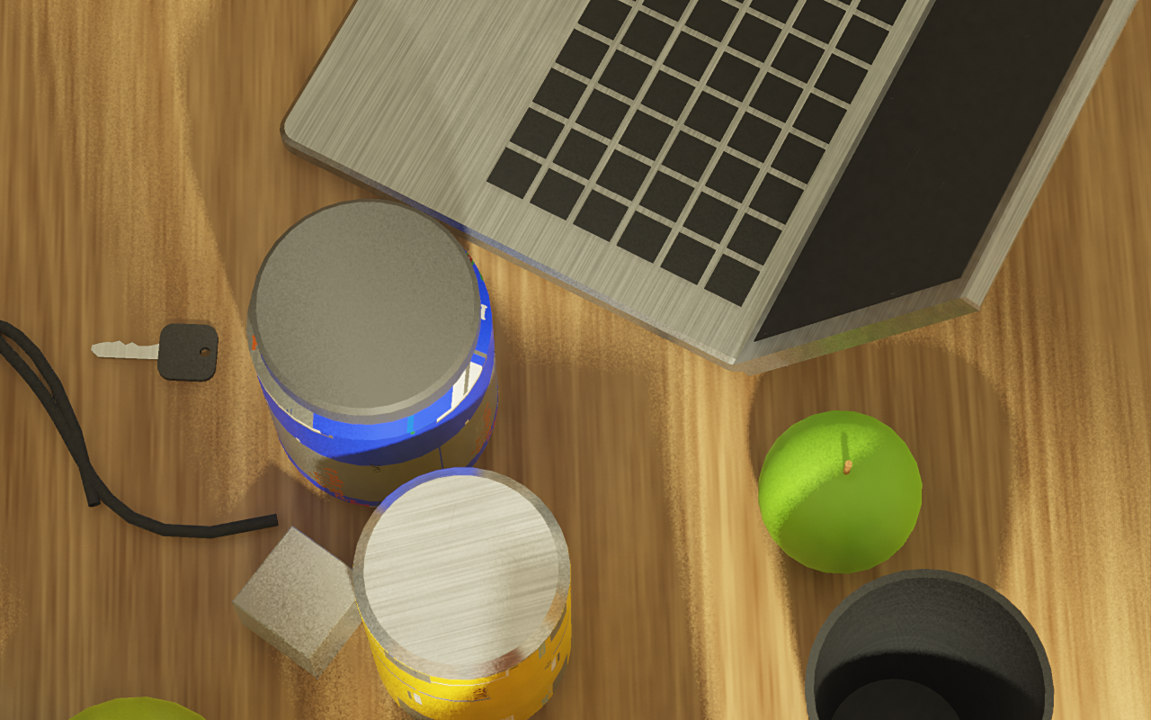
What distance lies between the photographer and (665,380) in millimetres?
1124

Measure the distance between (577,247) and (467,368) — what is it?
0.403 ft

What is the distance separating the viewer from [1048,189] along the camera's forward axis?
1.148 meters

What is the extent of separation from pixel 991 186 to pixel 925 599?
14.5cm

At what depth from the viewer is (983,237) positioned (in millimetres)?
952

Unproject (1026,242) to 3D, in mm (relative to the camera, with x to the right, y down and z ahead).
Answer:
(176, -46, 1141)

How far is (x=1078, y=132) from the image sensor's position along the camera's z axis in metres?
1.155

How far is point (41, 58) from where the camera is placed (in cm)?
116.6

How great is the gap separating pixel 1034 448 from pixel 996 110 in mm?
162

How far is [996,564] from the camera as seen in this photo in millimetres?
1101

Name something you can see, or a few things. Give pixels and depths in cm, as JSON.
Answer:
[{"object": "jar", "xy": [373, 348], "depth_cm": 100.6}, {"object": "can", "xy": [465, 597], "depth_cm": 98.4}]

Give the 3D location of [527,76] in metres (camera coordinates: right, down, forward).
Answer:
(-0.019, -0.112, 1.150)

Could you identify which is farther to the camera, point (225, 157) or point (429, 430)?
point (225, 157)

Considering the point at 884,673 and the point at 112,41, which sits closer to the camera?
the point at 884,673

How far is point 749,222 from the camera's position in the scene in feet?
3.707

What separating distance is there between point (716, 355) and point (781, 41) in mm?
133

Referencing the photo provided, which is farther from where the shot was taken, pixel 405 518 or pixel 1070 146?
pixel 1070 146

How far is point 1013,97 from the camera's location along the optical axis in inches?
39.44
